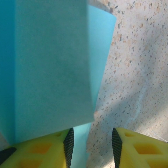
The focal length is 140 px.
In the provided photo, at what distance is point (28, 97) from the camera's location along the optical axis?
0.206 ft

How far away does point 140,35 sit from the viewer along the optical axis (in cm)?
11.1

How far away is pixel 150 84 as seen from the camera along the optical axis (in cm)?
16.6

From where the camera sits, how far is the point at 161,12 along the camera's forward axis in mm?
121

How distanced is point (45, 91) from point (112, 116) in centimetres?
8.1

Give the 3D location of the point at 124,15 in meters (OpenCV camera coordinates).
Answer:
(0.027, -0.046, 0.090)

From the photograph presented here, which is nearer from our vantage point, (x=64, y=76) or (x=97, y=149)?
(x=64, y=76)

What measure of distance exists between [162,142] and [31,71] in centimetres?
7.2

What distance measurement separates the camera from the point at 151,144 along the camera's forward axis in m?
0.07

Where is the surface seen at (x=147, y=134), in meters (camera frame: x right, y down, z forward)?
(0.117, 0.092, 0.244)

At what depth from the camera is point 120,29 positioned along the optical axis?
0.302ft

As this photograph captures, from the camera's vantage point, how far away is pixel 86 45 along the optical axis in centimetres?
7.5

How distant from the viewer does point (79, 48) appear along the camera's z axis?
72 mm

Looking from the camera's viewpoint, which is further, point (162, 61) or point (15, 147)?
point (162, 61)

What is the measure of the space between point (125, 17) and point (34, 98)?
7.8 centimetres

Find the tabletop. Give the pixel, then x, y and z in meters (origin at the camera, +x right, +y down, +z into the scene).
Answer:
[146,70], at (0.068, -0.015, 0.143)

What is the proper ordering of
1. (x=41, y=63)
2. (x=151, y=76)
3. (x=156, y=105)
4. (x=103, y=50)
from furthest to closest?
(x=156, y=105) > (x=151, y=76) > (x=103, y=50) > (x=41, y=63)
